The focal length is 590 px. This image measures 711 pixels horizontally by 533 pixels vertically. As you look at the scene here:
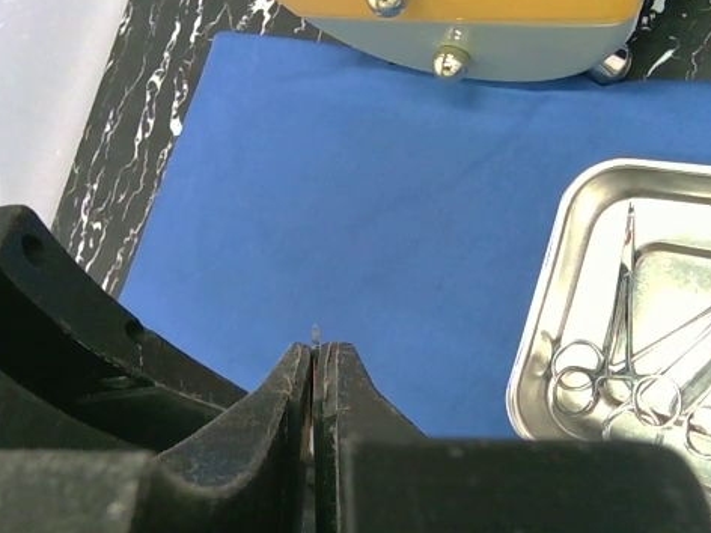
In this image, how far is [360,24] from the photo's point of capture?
1.228 feet

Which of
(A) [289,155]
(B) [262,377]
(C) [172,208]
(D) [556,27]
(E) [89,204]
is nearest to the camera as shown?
(D) [556,27]

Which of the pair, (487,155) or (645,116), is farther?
(487,155)

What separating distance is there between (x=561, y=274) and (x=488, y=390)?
0.283ft

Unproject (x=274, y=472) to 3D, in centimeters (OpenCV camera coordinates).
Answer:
(-1.1, 2.7, 7.7)

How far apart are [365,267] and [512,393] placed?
6.28 inches

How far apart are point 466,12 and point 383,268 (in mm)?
181

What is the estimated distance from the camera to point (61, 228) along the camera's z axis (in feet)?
2.318

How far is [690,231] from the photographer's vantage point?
0.322 meters

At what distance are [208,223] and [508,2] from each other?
342 mm

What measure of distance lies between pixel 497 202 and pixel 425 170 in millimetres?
62

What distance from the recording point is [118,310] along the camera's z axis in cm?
14.7

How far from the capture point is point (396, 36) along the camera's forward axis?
37.4cm

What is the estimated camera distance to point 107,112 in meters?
0.694

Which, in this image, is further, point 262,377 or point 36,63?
point 36,63

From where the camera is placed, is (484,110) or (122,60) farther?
(122,60)

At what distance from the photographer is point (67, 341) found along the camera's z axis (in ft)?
0.427

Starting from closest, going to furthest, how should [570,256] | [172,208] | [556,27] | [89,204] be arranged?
[556,27] → [570,256] → [172,208] → [89,204]

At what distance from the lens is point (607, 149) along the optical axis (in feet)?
1.157

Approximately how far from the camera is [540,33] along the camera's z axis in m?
0.310

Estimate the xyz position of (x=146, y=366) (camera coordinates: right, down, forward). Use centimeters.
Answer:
(-5.1, 2.4, 14.3)

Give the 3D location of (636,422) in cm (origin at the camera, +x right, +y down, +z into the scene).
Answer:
(15.1, 8.4, 31.6)

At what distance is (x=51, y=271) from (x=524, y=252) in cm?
29.7
